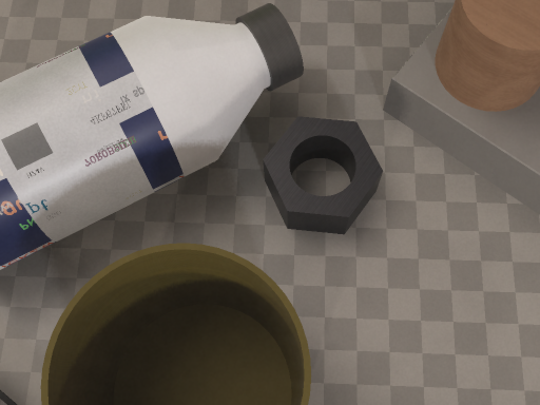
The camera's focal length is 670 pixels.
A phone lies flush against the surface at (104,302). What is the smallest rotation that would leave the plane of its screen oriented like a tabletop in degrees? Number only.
89
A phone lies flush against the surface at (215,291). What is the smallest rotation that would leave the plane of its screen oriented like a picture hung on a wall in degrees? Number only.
5
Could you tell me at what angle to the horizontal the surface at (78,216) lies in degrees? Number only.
85
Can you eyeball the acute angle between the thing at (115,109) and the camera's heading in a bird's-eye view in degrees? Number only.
64
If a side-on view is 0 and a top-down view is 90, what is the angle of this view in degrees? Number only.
69
